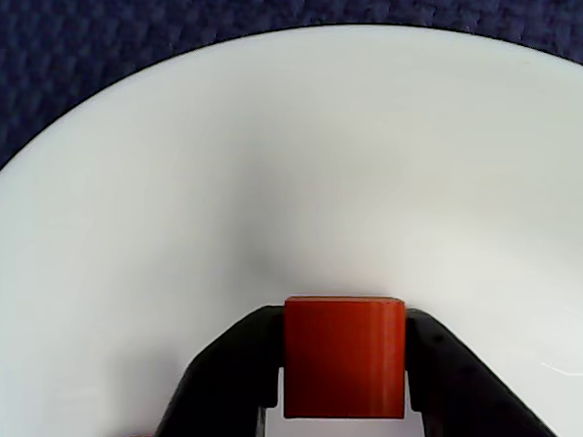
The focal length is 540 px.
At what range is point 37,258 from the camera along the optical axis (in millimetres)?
127

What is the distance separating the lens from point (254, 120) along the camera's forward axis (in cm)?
10.7

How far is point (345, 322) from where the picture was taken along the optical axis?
9.3 cm

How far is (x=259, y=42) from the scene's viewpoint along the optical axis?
11.0 cm

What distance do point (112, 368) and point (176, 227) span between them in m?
0.038

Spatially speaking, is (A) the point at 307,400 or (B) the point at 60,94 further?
(B) the point at 60,94

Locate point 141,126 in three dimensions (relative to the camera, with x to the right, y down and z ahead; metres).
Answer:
(-0.035, -0.021, 0.118)

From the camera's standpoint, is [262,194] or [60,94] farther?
[60,94]

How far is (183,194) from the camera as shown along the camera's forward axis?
111 millimetres

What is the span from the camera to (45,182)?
0.419 feet

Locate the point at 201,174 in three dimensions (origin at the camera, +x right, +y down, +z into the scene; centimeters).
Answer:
(-1.9, -0.9, 11.0)

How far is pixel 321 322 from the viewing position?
0.094m

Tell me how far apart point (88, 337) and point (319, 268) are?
0.060m

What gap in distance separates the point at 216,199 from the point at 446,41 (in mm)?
56

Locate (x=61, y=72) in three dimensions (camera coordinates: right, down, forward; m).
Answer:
(-0.073, -0.045, 0.147)

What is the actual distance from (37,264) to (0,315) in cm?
2.5

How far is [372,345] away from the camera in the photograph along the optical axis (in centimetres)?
9.2

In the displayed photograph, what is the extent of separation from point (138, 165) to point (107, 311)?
0.113 ft

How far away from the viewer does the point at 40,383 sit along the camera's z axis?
0.406 ft

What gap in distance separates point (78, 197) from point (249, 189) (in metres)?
0.048
